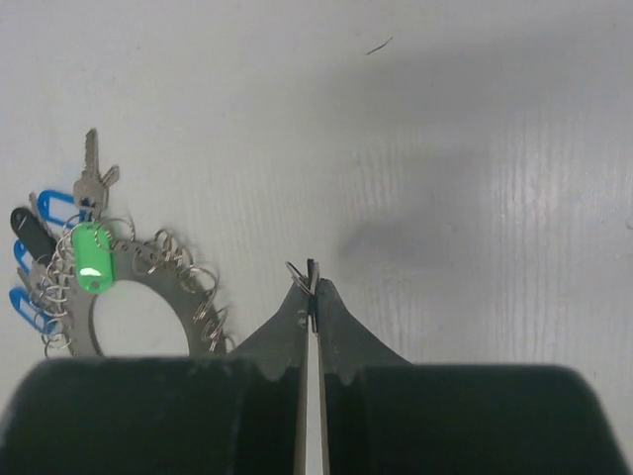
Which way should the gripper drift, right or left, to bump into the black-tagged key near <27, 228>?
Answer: Left
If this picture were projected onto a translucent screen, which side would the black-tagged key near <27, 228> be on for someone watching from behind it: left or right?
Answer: Right
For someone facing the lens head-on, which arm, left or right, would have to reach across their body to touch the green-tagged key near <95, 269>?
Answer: Left
